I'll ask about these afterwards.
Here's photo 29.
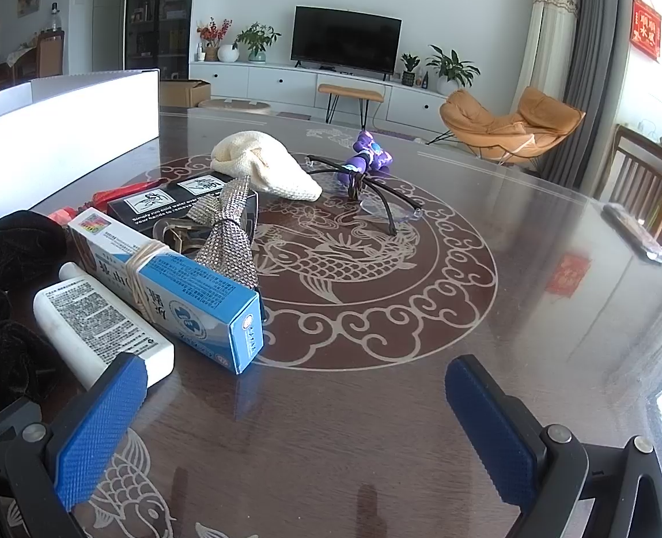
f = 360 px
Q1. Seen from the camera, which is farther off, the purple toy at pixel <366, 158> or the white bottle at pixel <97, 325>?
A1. the purple toy

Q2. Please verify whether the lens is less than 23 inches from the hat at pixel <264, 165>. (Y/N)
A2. Y

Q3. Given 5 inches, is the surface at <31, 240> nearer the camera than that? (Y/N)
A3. N

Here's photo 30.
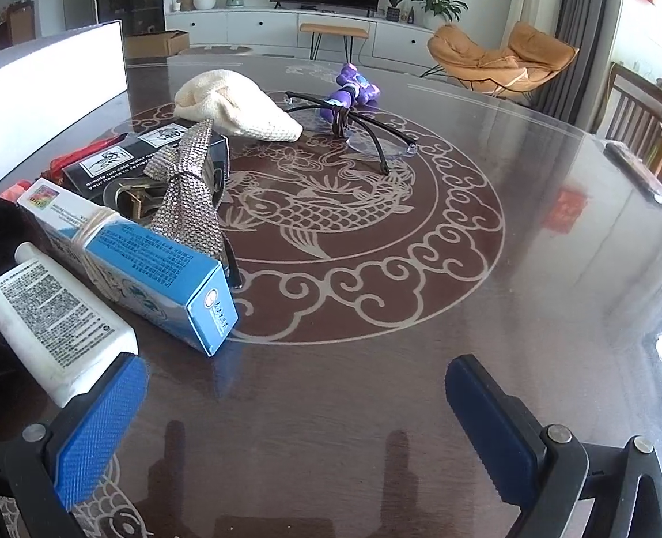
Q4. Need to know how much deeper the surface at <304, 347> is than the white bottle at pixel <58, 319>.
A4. 1.8 inches

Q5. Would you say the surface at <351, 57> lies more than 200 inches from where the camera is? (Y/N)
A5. N

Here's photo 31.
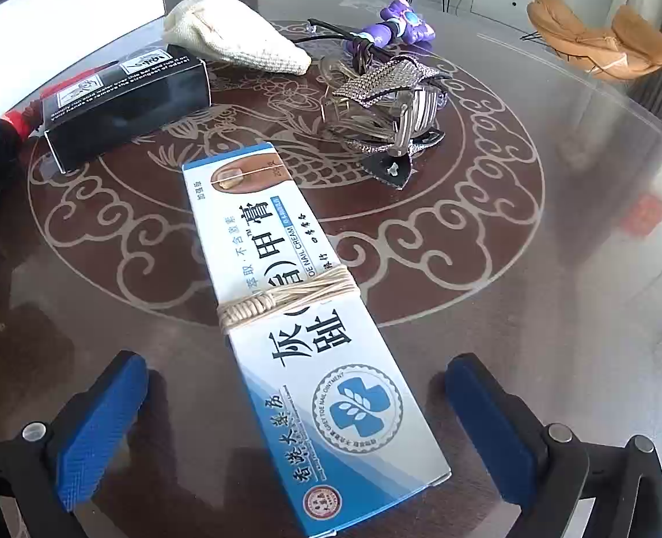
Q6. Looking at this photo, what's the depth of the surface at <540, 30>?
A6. 50.2 inches

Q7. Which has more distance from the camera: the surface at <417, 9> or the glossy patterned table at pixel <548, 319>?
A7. the surface at <417, 9>

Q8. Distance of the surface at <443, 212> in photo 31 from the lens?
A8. 6.3 inches

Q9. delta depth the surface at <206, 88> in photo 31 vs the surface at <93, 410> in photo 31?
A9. 4.5 inches

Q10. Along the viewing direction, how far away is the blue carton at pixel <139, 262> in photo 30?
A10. 4.6 inches

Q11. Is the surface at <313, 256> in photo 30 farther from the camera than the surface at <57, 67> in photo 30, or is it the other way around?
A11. the surface at <57, 67> in photo 30

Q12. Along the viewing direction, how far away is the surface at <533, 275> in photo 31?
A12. 5.7 inches

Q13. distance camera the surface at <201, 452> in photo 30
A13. 4.4 inches

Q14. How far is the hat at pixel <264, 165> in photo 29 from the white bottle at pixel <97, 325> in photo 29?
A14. 6.4 inches

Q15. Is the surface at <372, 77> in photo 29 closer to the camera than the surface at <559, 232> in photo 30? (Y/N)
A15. N

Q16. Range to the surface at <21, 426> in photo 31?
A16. 3.3 inches

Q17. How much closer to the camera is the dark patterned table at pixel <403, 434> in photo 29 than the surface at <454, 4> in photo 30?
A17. 77.7 inches

